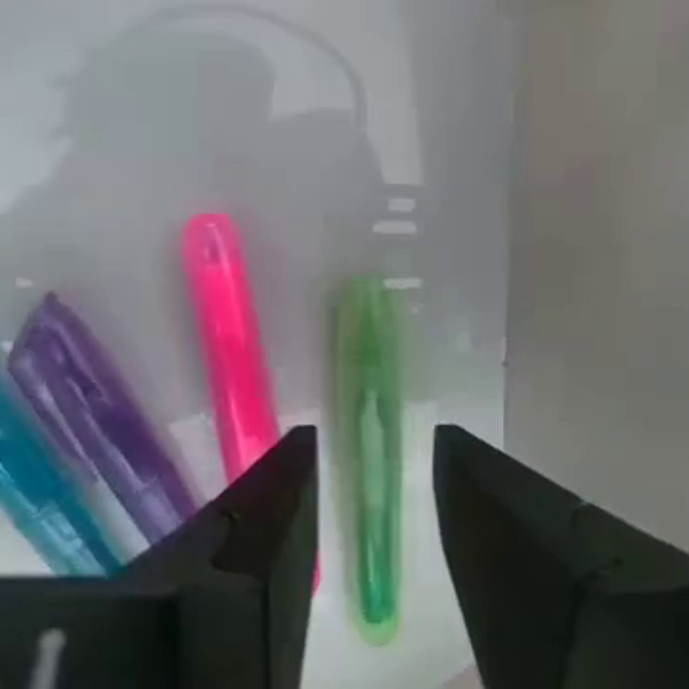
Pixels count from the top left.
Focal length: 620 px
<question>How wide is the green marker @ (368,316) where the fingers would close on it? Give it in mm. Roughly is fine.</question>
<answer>13 mm</answer>
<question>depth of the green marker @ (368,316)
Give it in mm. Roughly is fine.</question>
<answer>123 mm</answer>
